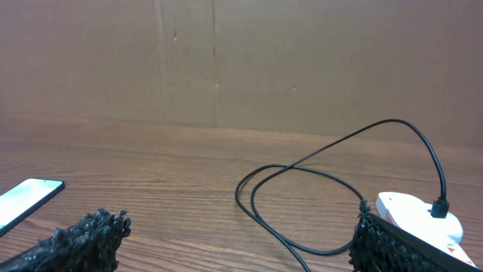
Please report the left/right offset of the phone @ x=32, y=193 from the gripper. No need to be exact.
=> left by 33 cm
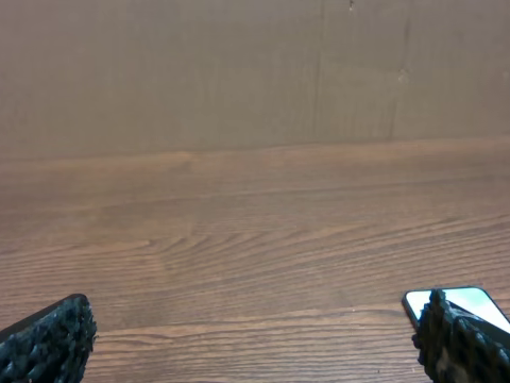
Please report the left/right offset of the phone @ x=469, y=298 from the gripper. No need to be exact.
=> right by 18 cm
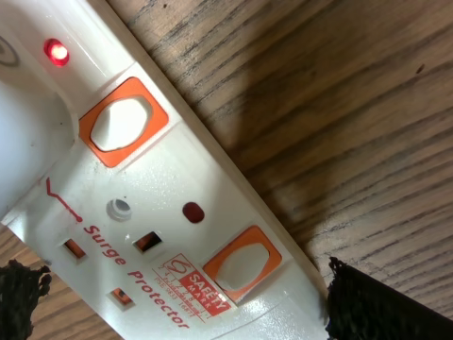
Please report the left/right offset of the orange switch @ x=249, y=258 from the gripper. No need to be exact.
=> right by 2 cm
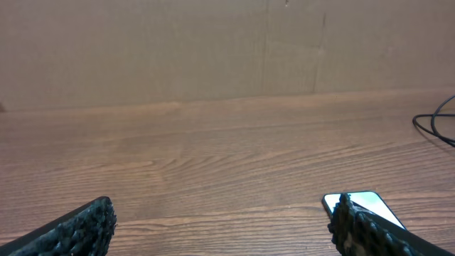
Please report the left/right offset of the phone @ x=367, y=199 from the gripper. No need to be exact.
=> right by 18 cm
